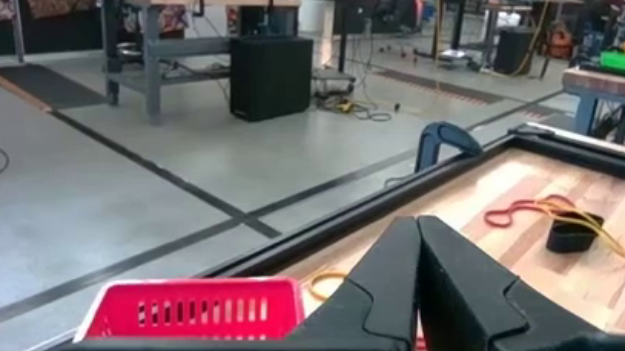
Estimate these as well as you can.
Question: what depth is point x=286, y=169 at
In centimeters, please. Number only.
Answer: 292.7

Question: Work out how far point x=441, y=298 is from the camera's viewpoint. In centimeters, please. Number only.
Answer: 8.0

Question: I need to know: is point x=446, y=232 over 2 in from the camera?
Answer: Yes.

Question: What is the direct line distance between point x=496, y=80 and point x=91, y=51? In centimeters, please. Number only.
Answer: 406.2

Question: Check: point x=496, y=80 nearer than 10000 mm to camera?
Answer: Yes.

